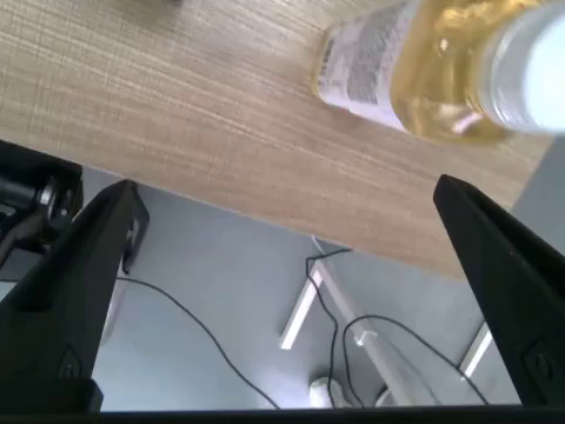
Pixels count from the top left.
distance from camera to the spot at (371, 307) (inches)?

Roughly 52.2 inches

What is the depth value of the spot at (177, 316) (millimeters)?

Roughly 1169 millimeters

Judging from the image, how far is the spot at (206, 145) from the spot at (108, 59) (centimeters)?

Roughly 8.8 centimeters

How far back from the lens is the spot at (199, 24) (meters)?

Roughly 0.254 meters

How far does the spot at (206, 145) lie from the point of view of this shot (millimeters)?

Roughly 285 millimeters

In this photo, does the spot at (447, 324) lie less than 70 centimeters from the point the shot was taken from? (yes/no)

No

